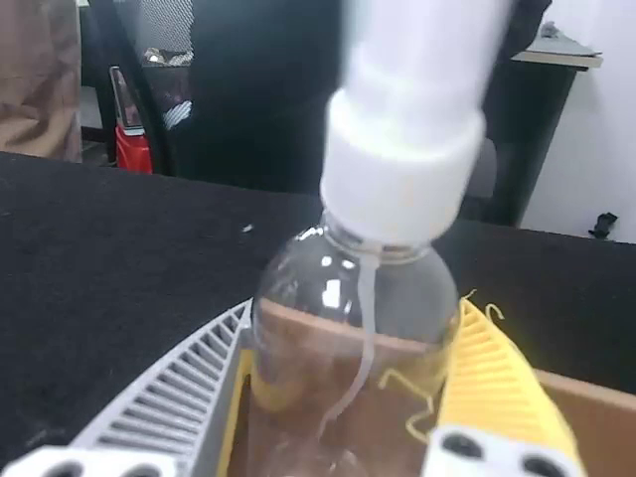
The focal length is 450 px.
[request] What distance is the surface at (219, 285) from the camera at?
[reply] 0.247 metres.
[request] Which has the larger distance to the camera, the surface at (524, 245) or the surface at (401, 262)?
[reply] The surface at (524, 245).
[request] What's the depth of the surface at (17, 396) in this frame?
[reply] 0.178 metres.
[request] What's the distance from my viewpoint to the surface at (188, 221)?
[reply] 0.301 metres.
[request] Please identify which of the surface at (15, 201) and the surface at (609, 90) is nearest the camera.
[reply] The surface at (15, 201).
